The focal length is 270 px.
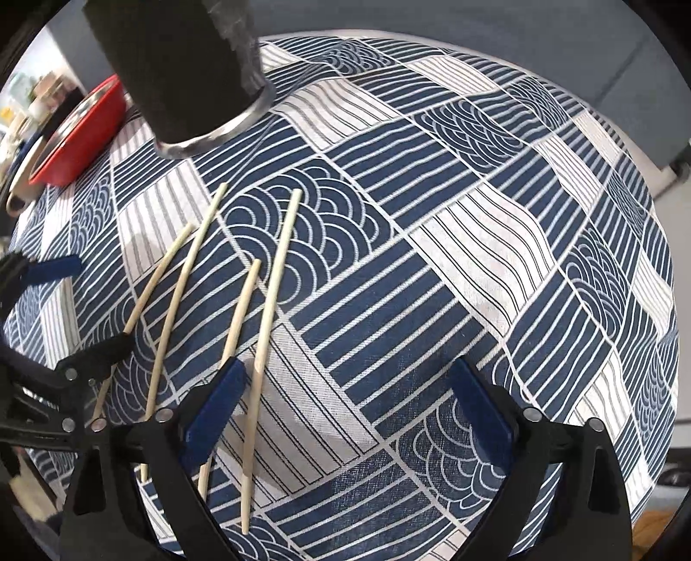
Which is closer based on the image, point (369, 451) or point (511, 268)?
point (369, 451)

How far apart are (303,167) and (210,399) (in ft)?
0.433

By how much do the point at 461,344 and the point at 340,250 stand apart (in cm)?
7.5

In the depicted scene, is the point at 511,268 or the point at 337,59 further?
the point at 337,59

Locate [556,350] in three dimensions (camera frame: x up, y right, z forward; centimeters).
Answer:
(-3.6, 11.8, 11.1)

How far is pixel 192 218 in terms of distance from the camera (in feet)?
0.459

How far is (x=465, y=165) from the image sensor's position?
14.7 centimetres

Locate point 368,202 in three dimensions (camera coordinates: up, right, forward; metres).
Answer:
(0.046, 0.013, 0.139)

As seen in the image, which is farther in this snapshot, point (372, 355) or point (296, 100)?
point (296, 100)

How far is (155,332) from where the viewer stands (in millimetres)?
120

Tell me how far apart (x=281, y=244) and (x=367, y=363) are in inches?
2.80

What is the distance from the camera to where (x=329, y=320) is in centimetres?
12.1

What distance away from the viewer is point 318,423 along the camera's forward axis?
107 mm

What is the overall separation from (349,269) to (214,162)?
12.2cm

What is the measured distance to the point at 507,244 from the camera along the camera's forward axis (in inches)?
5.12

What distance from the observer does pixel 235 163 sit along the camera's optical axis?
0.151 meters

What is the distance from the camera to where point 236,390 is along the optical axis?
3.86 inches
